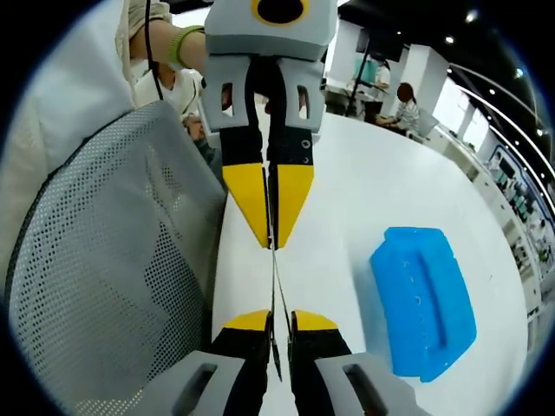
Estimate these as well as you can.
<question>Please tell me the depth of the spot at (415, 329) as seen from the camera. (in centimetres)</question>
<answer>~10.7 cm</answer>
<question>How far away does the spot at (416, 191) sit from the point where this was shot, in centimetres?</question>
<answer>~32.8 cm</answer>
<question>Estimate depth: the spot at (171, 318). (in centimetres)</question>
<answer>~14.9 cm</answer>
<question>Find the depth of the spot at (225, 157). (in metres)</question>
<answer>~0.087 m</answer>
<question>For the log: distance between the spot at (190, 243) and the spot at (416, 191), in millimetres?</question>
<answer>~449 mm</answer>
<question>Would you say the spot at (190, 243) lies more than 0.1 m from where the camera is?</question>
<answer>Yes</answer>
